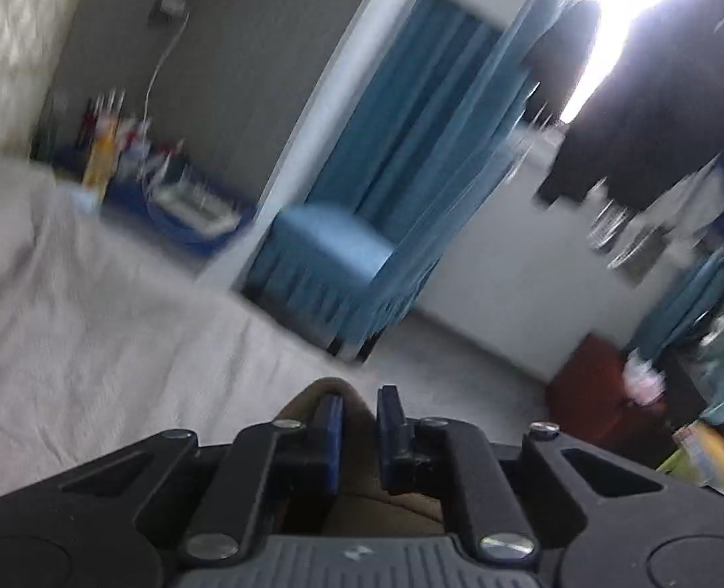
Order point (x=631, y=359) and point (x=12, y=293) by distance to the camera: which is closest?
point (x=12, y=293)
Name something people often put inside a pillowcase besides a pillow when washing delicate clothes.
delicate garments, such as socks or lingerie
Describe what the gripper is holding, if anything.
The gripper isn't holding anything.
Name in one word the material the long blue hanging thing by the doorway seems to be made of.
fabric
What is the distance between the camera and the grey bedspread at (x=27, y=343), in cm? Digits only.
48
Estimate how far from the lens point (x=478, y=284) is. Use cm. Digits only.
239
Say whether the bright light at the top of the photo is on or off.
on
